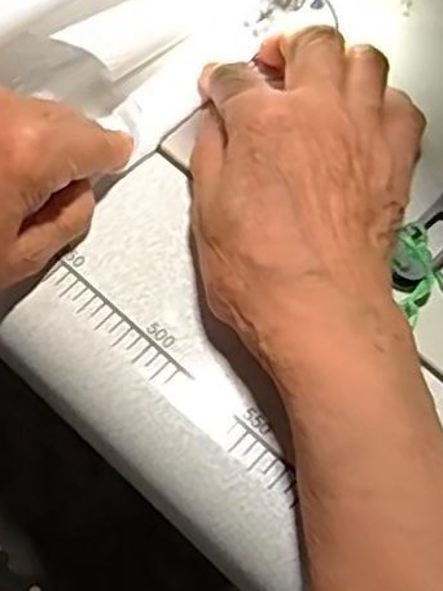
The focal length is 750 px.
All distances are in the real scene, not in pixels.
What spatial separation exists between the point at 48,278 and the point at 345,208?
0.116m

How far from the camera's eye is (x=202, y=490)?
0.896ft

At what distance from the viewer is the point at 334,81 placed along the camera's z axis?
0.963ft

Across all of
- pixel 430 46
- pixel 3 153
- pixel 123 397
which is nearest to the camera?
pixel 3 153

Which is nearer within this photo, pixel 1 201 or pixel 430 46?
pixel 1 201

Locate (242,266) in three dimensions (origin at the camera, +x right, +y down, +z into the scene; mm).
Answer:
(7, -9, 260)

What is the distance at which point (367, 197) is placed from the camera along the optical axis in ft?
0.922

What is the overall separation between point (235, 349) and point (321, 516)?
0.074m

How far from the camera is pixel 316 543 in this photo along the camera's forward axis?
23.8cm

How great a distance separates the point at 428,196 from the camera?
32.6 cm

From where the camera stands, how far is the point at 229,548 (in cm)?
27.1

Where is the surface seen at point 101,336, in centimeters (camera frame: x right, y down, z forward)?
(-4.7, 1.6, 28.8)

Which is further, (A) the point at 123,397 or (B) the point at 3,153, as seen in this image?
(A) the point at 123,397

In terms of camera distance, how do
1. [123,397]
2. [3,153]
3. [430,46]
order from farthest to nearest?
[430,46] > [123,397] > [3,153]

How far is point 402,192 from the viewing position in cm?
29.2

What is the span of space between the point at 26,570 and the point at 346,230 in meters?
0.308

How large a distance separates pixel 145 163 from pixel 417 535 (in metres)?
0.184

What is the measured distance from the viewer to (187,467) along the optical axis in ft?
0.900

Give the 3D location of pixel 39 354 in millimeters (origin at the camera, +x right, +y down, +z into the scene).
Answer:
(-73, 24, 291)

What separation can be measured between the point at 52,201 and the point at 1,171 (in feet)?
0.117

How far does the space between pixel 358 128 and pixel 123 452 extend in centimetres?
15.0

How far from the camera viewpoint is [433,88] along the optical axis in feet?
1.149
